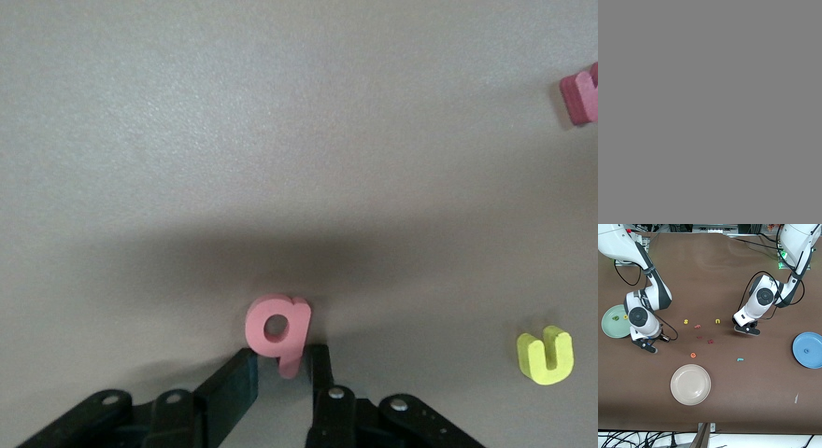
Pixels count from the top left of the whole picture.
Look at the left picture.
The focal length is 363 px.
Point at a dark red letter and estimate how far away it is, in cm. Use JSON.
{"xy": [584, 93], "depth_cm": 15.1}
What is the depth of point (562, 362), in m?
0.165
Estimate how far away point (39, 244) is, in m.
0.133
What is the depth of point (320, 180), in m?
0.147
